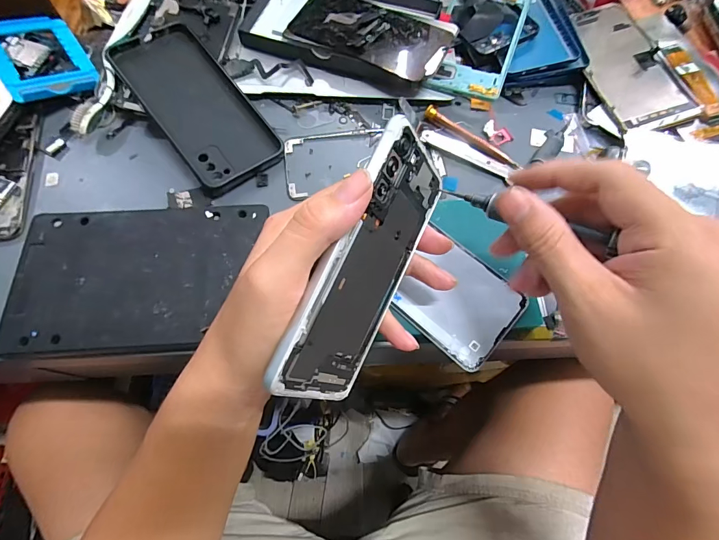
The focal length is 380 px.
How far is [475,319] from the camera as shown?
0.871 ft

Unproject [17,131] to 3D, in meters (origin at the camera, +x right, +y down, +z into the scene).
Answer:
(-0.296, -0.120, 0.325)

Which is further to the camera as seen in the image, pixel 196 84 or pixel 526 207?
pixel 196 84

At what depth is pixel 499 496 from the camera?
43.8 centimetres

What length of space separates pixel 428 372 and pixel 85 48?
85.7 centimetres

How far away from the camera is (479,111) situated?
367 mm

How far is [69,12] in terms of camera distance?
369 mm

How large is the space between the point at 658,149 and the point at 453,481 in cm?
42.2

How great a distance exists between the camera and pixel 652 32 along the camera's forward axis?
38.3 cm

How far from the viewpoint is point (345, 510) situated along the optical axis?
33.54 inches

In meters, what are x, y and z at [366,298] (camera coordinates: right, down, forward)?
(0.004, 0.017, 0.219)

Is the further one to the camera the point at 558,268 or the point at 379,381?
the point at 379,381

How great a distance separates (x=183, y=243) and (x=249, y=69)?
0.188 m

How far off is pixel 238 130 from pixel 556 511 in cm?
51.4

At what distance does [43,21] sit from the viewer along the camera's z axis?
1.150 feet

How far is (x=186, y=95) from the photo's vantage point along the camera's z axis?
338 mm

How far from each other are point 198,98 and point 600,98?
374mm

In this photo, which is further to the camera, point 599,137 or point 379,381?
point 379,381

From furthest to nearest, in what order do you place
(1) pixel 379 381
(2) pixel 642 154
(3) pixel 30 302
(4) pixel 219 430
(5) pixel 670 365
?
(1) pixel 379 381 → (2) pixel 642 154 → (3) pixel 30 302 → (4) pixel 219 430 → (5) pixel 670 365

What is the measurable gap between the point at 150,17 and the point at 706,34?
557mm

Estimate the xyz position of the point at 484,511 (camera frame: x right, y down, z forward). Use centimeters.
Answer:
(14.2, 27.6, 42.8)

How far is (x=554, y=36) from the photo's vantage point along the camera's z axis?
0.374 m

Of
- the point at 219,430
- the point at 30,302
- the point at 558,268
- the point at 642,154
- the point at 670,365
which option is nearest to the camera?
the point at 670,365
